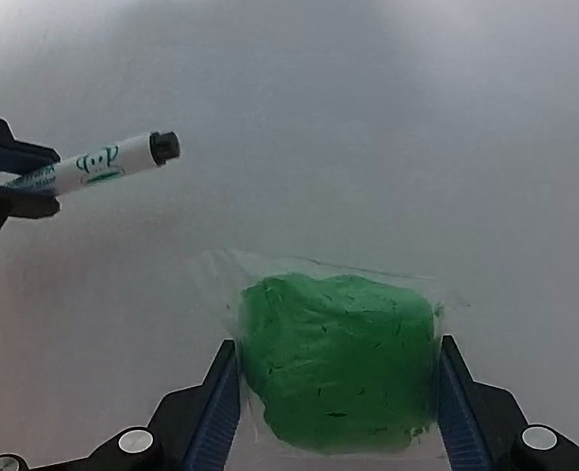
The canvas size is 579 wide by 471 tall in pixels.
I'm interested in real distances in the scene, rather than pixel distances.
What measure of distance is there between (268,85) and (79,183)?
0.274 feet

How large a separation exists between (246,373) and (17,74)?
0.213 metres

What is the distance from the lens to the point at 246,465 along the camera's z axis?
14.8 centimetres

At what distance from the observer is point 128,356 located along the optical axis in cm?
16.5

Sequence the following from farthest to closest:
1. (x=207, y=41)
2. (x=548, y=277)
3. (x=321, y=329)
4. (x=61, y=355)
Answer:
(x=207, y=41) → (x=61, y=355) → (x=548, y=277) → (x=321, y=329)

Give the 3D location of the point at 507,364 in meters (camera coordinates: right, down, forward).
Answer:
(0.073, 0.044, 0.141)

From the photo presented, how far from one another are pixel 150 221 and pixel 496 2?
17.6cm

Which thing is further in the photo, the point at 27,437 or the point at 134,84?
the point at 134,84

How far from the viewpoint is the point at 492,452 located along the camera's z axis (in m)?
0.070

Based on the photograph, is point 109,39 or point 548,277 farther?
point 109,39

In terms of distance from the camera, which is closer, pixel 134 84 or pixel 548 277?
pixel 548 277

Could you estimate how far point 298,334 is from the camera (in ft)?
0.362

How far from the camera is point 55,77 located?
208 mm

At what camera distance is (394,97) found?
6.75 inches

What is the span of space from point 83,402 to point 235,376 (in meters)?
0.092

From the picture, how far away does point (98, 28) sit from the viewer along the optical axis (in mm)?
210

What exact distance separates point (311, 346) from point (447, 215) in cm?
7.7

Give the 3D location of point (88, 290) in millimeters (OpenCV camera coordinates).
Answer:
(-81, 22, 174)

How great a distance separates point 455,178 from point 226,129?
9.0cm

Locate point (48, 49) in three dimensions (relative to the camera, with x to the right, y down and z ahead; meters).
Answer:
(-0.134, -0.100, 0.215)

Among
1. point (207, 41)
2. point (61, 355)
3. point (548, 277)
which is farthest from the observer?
point (207, 41)

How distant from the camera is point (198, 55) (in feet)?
0.632

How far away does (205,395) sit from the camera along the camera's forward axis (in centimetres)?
9.4
